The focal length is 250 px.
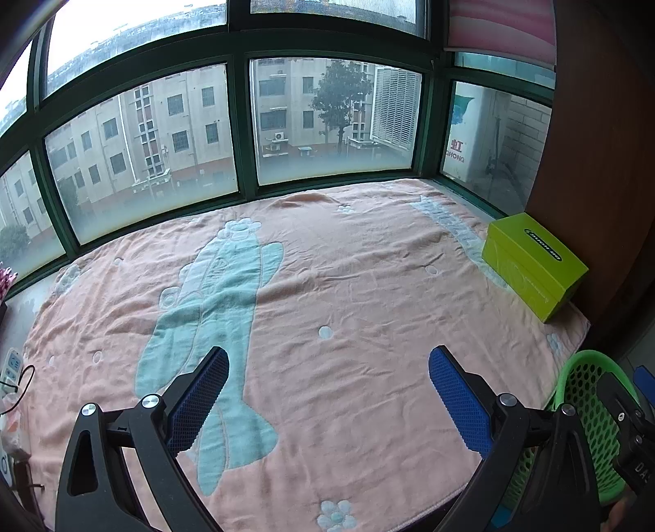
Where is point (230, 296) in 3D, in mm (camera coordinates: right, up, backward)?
(-151, -28, -377)

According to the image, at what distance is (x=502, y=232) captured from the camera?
387mm

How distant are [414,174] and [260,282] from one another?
71.0 centimetres

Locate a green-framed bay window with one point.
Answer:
(246, 123)

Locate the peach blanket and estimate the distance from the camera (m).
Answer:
(348, 327), 0.343 m

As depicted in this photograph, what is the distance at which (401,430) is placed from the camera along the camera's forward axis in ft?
0.76

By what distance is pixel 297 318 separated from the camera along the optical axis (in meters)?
0.35

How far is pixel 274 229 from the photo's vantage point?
53.1cm

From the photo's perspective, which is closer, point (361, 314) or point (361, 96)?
point (361, 314)

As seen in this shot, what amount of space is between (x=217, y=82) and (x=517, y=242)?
747 millimetres

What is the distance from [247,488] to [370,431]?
0.15 metres

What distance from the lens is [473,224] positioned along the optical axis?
575 mm

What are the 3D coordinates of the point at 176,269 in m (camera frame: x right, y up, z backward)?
(-0.295, 0.018, -0.433)

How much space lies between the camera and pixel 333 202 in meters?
0.63

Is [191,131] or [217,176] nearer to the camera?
[191,131]

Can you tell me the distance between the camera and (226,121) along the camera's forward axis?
51.5cm

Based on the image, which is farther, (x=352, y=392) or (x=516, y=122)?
(x=516, y=122)

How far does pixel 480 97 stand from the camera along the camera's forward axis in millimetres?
665

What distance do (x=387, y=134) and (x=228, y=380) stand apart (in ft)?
2.67
